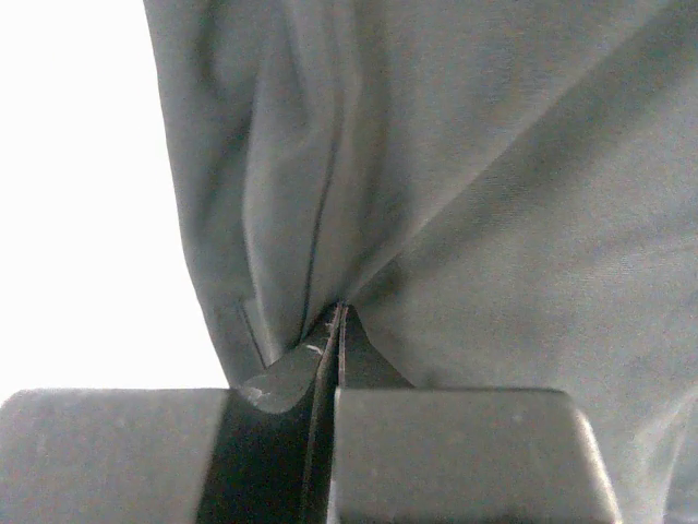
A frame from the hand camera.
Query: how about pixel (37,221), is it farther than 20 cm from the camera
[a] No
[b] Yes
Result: [a]
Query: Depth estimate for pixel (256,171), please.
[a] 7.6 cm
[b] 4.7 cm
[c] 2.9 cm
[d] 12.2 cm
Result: [d]
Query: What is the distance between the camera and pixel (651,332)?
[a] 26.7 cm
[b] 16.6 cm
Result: [b]
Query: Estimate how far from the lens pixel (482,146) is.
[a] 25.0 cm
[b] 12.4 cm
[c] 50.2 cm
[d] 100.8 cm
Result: [b]
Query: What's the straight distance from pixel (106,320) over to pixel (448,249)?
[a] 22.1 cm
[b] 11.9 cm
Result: [b]
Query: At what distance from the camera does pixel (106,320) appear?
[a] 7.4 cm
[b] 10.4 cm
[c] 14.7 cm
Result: [c]
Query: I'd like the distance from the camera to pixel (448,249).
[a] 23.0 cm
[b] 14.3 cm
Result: [b]
